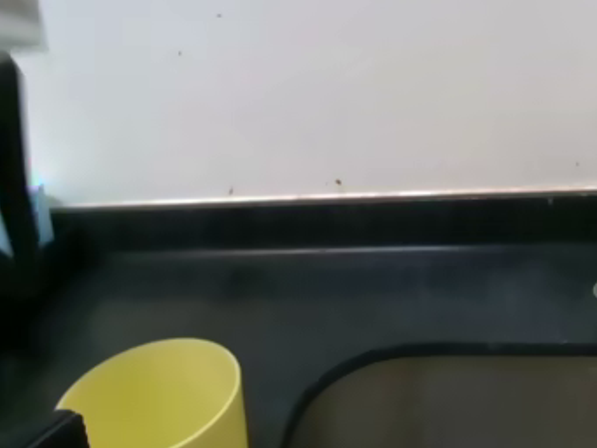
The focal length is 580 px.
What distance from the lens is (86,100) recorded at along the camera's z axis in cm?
52.1

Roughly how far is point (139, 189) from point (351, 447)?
334mm

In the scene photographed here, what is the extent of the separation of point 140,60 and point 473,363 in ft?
1.164

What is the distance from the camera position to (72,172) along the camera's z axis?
1.819ft

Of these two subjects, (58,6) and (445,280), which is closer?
(445,280)

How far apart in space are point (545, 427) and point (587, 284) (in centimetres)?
14.3

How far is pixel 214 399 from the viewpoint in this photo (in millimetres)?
264

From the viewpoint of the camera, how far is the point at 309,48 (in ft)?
1.497

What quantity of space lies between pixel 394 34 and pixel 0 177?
314 millimetres

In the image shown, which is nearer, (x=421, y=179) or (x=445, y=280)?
(x=445, y=280)

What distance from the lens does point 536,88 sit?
0.426m

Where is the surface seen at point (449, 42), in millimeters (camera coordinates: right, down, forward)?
(114, -137, 429)

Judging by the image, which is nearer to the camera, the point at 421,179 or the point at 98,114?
the point at 421,179

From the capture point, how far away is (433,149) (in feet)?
1.526

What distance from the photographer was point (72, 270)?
1.775 feet

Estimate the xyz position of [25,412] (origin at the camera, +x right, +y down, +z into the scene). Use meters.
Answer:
(-0.170, 0.119, 0.377)

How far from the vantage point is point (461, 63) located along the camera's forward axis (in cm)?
43.3

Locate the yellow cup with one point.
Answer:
[165, 441]
